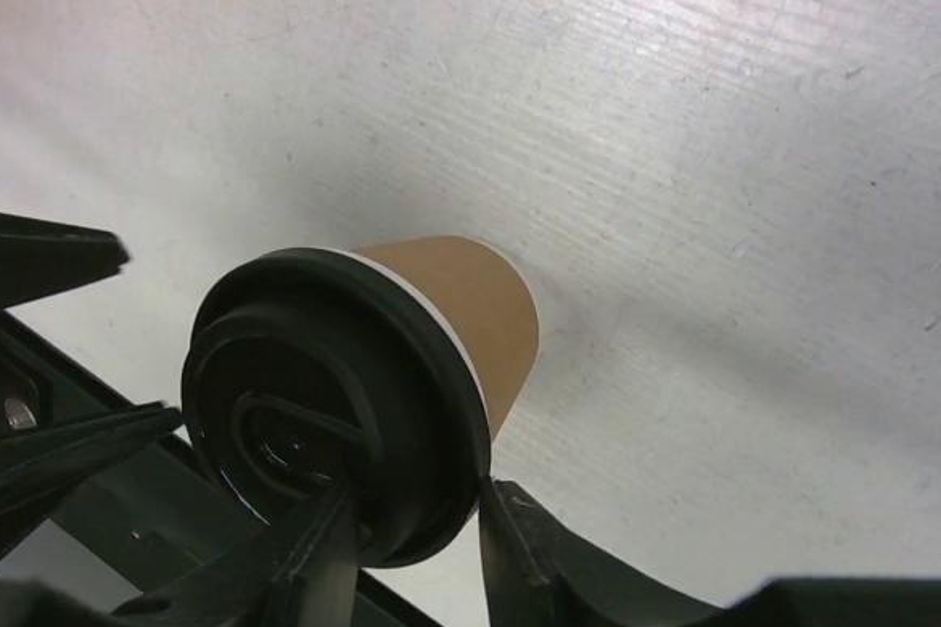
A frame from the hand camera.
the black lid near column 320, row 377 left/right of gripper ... Left
